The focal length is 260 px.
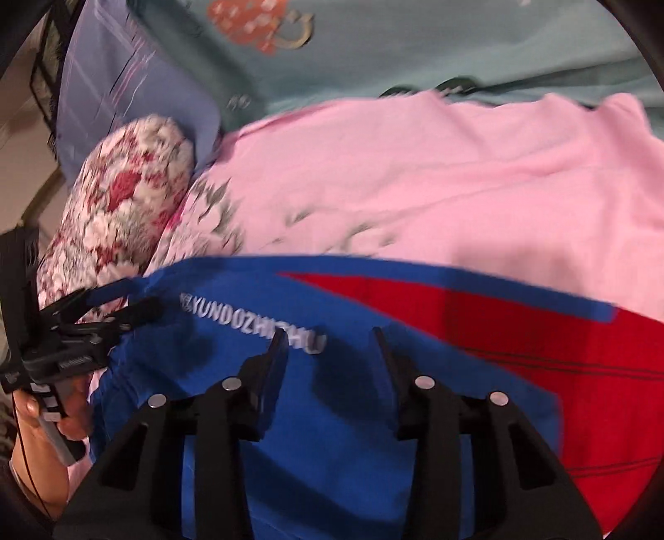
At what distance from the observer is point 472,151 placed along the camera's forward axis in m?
0.17

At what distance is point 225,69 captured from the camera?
320mm

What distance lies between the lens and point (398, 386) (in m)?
0.08

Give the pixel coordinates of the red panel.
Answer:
[560,374]

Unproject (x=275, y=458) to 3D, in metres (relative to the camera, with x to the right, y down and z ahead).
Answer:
(-0.031, 0.109, 0.117)

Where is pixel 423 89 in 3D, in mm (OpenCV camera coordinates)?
(114, -221, 237)

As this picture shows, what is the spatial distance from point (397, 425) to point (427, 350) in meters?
0.06

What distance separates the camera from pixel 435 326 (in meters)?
0.12

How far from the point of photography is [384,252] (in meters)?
0.16

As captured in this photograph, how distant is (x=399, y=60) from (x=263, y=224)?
26.2 centimetres

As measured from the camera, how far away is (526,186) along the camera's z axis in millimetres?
134

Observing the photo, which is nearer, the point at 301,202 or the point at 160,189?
the point at 301,202

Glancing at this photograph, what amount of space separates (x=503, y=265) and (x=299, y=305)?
0.13m

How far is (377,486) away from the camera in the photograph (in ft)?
0.30

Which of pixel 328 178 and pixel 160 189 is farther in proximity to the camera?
pixel 160 189

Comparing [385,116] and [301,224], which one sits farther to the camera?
[385,116]

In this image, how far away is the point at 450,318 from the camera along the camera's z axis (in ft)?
0.41

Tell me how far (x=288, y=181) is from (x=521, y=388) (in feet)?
0.84
